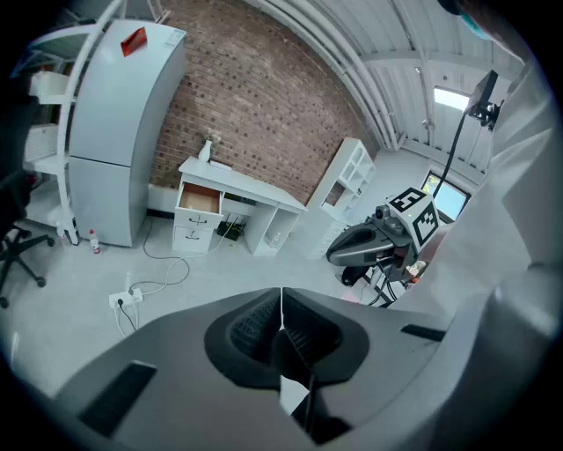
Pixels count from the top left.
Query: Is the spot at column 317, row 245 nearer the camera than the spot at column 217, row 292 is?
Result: no
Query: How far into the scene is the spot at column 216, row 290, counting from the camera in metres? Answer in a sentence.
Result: That's 1.01 m.
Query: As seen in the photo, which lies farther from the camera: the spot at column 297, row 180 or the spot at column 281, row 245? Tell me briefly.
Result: Farther: the spot at column 297, row 180
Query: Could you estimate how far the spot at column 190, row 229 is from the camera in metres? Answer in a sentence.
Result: The camera is 1.04 m from the spot at column 190, row 229.
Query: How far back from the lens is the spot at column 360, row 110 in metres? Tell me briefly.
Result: 1.90 m or so.
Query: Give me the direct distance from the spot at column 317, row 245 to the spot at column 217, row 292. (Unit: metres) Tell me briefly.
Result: Just about 1.56 m.
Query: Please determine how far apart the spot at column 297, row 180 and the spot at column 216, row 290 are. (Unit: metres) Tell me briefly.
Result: Estimated: 1.86 m.
